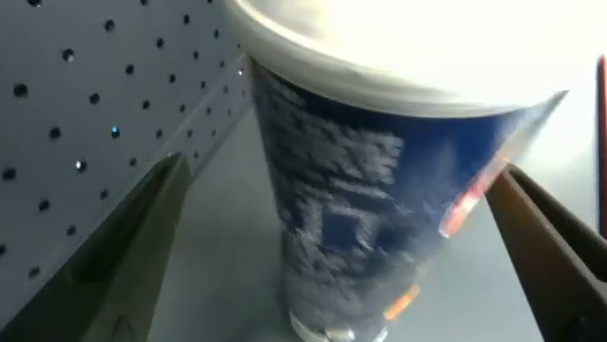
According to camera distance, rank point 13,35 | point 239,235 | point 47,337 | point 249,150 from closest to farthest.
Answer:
point 47,337, point 13,35, point 239,235, point 249,150

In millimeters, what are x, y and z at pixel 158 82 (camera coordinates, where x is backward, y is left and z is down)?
(-232, 88, -53)

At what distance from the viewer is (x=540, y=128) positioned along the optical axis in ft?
1.054

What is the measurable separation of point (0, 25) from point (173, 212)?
10.6 centimetres

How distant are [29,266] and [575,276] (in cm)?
22.2

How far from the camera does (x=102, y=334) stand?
0.228 feet

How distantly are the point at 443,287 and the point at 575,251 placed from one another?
0.530 ft

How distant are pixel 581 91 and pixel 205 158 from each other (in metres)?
0.345

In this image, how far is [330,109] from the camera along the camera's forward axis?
6.2 centimetres

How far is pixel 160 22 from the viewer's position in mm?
219

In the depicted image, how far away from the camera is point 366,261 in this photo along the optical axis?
0.101m

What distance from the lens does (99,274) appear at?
80mm

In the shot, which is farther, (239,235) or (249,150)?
(249,150)

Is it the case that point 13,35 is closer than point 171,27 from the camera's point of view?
Yes

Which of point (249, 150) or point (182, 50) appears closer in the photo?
point (182, 50)

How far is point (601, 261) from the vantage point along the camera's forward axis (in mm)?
84

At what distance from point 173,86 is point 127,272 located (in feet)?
0.611

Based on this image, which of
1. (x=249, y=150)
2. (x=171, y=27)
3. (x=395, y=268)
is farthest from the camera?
(x=249, y=150)

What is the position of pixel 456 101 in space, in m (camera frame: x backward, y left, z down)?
(-0.057, -0.023, -0.010)

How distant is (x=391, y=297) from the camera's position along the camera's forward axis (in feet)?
0.430

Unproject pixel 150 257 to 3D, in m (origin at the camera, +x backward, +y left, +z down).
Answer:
(-0.094, 0.038, 0.022)

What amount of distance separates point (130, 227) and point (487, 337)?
21.4 centimetres

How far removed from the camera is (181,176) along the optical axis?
117mm
